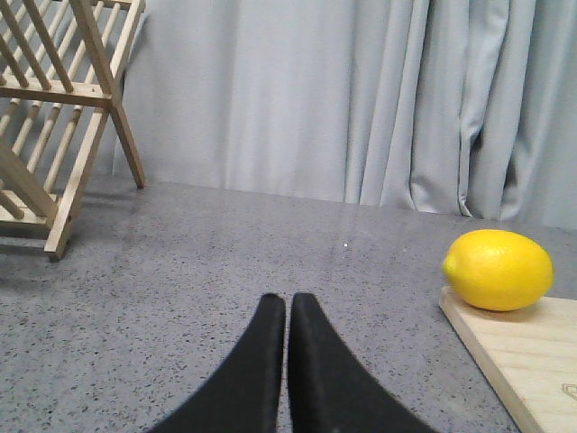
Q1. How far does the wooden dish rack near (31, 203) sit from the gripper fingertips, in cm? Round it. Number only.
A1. 34

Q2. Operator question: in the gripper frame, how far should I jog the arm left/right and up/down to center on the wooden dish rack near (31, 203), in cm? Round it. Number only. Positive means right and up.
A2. [-21, -6]

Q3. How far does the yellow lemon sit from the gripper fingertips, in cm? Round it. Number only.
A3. 27

